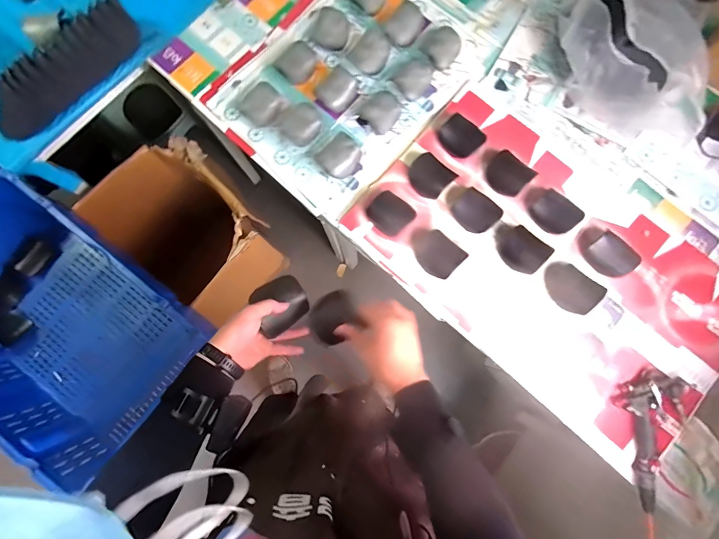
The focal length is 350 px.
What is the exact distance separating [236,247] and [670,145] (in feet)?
3.567

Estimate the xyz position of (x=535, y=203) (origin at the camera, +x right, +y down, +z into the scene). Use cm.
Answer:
(38.3, -14.3, 76.7)

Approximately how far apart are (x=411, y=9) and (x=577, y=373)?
0.902 meters

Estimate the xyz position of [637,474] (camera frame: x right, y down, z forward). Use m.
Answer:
(0.539, 0.399, 0.683)

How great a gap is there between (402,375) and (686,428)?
26.79 inches

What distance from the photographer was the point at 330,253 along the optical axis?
176.1cm

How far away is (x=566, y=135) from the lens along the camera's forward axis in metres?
0.823

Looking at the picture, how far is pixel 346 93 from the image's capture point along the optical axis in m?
0.822

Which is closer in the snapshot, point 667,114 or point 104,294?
point 667,114

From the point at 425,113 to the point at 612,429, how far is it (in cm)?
77.9

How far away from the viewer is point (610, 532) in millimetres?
1286

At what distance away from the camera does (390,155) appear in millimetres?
810

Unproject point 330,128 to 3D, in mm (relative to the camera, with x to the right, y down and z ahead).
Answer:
(-67, -328, 819)

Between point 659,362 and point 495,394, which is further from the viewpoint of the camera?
point 495,394

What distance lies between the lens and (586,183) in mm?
794

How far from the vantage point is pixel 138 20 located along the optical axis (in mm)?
856

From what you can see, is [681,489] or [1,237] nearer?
[681,489]

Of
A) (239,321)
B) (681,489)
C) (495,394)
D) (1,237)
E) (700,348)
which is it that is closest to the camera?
(239,321)

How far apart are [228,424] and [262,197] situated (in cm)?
130.1

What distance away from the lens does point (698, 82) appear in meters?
0.683

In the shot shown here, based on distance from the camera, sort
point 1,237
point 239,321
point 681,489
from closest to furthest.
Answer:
point 239,321, point 681,489, point 1,237

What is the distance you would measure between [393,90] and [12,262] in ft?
3.531

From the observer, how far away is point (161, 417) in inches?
17.59
